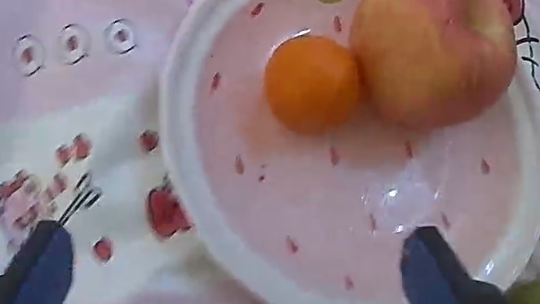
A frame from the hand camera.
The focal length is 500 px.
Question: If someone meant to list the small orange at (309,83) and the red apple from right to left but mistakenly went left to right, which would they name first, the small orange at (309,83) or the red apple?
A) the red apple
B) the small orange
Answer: B

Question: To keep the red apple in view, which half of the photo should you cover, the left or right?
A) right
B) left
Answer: B

